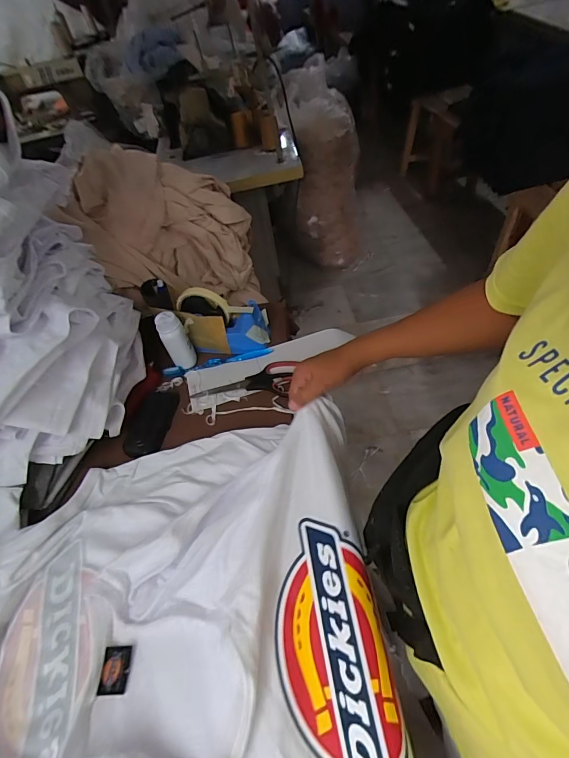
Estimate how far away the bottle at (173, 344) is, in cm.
60.7
